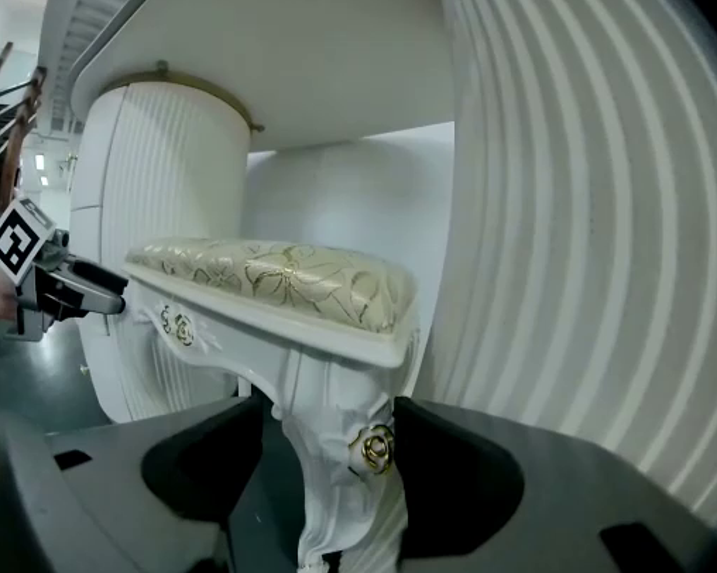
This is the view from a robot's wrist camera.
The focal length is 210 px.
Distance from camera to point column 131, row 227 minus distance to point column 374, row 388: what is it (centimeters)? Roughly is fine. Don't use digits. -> thirteen centimetres
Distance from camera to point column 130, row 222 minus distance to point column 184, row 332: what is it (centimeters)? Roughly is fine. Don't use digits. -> ten centimetres
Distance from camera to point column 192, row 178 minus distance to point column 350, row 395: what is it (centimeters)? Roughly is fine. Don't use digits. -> twenty centimetres
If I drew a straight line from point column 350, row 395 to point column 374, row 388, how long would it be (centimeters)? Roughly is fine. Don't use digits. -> one centimetre
